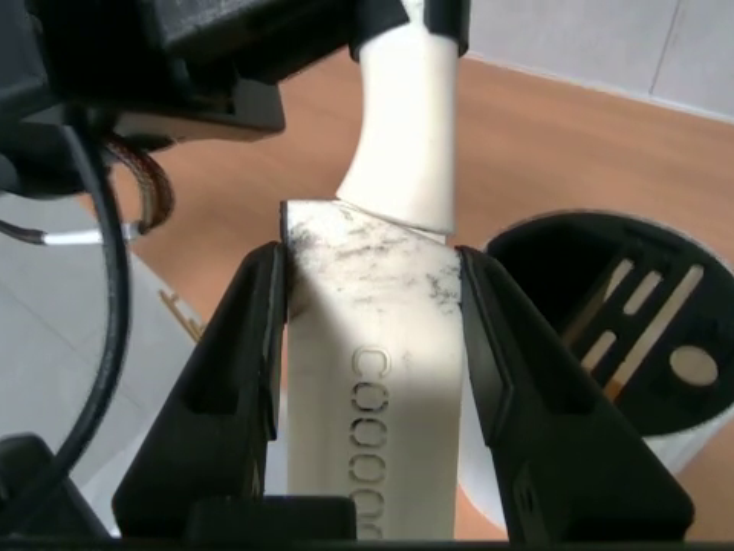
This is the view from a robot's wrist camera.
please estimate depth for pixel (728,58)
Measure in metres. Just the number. 0.612
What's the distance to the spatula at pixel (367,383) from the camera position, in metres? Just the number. 0.123
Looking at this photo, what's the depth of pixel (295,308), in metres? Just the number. 0.123
